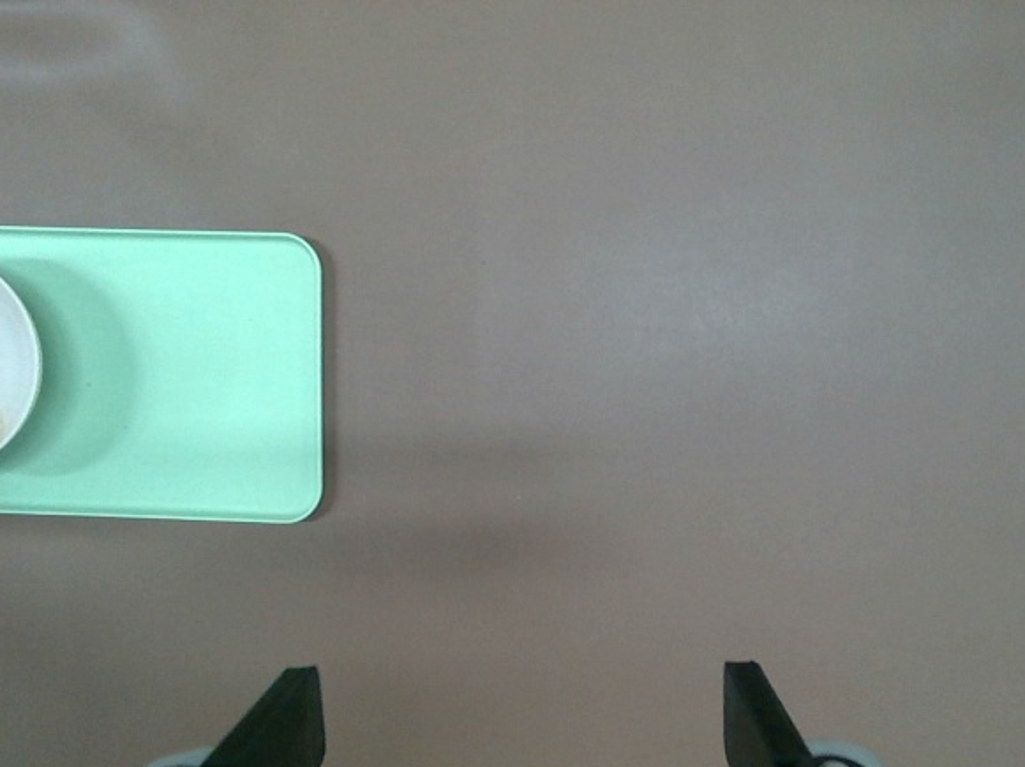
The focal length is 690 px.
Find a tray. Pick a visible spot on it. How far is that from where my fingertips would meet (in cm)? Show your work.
Where the fingertips would meet: pixel (523, 674), depth ≈ 16.4 cm
Tray: pixel (179, 409), depth ≈ 63.2 cm
Forward = object depth - fingertip depth = 63.2 - 16.4 = 46.8 cm
Right of the fingertips ≈ -35.2 cm
Down from the fingertips ≈ -7.5 cm
Distance = sqrt(forward^2 + right^2 + down^2) = sqrt(46.8^2 + (-35.2)^2 + (-7.5)^2) = 59.0 cm
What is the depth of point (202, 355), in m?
0.626
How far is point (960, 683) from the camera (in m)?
0.638
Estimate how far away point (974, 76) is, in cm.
58.1
